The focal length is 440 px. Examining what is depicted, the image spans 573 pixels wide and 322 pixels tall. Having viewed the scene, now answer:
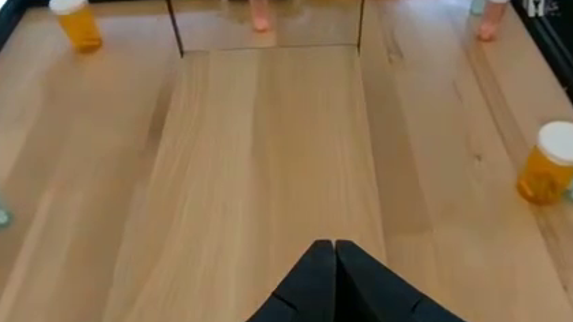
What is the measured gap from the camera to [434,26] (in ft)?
1.964

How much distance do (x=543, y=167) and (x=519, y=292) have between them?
109 millimetres

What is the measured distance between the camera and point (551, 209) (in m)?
0.398

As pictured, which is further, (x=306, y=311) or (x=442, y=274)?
(x=442, y=274)

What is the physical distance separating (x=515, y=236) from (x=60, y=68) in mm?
569

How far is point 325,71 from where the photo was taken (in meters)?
0.473

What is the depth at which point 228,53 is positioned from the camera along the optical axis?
0.505m

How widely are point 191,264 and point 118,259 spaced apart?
0.097 metres

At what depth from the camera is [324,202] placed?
363 mm

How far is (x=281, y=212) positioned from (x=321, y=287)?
283mm

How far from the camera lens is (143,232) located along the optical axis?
354 mm

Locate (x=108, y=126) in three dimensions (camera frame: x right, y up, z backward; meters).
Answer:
(-0.203, 0.039, -0.507)

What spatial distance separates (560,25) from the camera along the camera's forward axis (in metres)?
0.736

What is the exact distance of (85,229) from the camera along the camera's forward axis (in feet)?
1.359

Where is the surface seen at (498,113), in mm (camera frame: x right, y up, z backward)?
(233, 51, -484)

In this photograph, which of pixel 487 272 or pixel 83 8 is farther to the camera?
pixel 83 8

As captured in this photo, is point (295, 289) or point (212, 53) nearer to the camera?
point (295, 289)

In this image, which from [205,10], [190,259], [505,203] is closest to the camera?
[190,259]

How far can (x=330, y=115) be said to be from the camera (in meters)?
0.431

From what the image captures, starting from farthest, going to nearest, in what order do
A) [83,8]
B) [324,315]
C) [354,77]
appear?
[83,8] > [354,77] > [324,315]

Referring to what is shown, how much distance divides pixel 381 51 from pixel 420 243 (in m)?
0.282

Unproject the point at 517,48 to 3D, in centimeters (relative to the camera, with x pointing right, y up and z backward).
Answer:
(29.2, 14.2, -56.1)

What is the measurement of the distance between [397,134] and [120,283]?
1.012 ft
